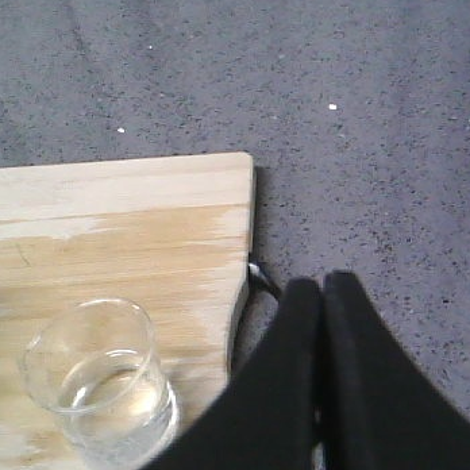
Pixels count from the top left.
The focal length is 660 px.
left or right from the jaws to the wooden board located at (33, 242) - left
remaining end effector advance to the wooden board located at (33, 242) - 236 millimeters
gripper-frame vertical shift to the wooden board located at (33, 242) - 113 millimeters down
